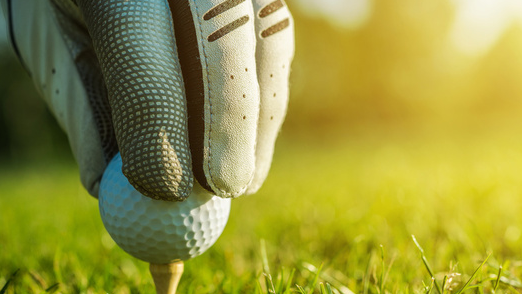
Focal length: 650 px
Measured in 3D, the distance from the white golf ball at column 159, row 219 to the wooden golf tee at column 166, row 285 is 2.6cm.
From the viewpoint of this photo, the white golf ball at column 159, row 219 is 20.5cm away.
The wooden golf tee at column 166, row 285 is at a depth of 21.8cm.
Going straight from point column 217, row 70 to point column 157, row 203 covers 4.6cm.
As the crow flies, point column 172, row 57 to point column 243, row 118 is 2.8cm.
